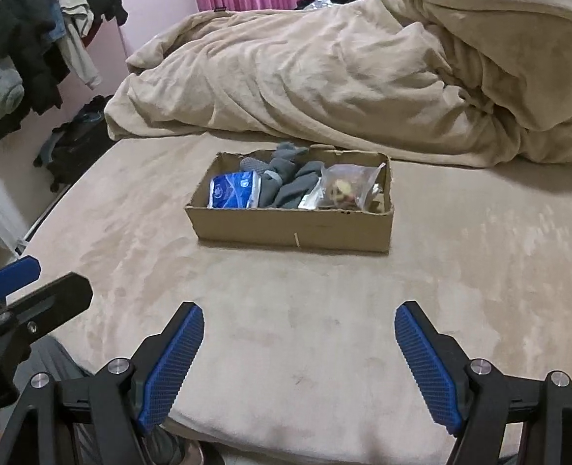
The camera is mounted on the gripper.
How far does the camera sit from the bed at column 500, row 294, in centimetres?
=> 28.5
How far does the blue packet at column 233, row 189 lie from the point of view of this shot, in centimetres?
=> 36.3
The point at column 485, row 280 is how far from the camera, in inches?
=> 11.9
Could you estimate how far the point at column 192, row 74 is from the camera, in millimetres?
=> 558
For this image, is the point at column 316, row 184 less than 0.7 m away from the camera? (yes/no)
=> yes
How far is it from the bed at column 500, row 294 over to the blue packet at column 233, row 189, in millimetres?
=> 349
